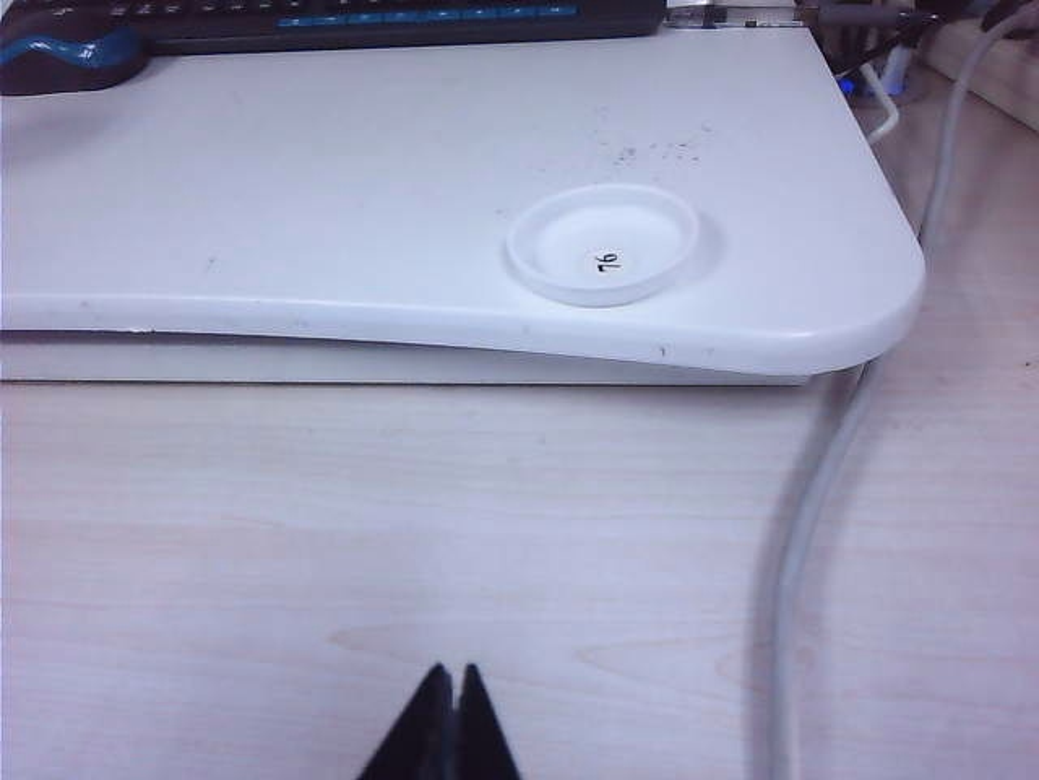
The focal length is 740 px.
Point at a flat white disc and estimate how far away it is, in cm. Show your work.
Location: (601, 244)
Endpoints: (505, 245), (698, 245)
Span in pixels = 698 - 505 = 193 px
Real span: about 6.7 cm
Distance = focal length * real span / span in pixels = 740 * 6.7 / 193 = 25.7 cm
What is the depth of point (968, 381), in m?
0.286
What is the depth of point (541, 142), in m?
0.340
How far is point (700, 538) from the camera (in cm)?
24.4
